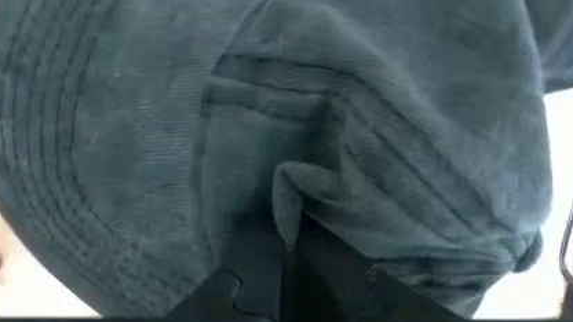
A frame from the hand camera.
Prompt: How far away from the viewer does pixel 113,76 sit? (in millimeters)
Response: 98

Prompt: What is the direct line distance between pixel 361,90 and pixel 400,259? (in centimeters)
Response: 3.4

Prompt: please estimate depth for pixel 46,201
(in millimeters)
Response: 107

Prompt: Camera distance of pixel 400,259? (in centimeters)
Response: 9.1

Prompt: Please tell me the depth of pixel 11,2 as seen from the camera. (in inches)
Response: 4.0

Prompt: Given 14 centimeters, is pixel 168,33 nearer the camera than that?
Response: yes

